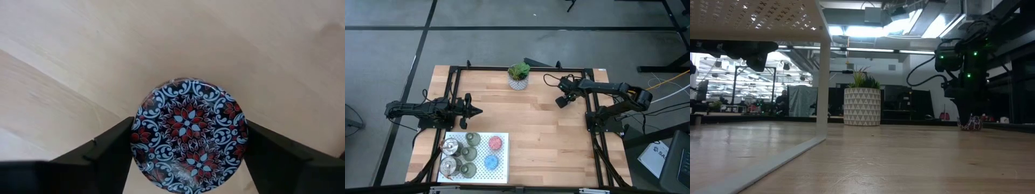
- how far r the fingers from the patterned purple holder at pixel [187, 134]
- Roughly 0.9 in.
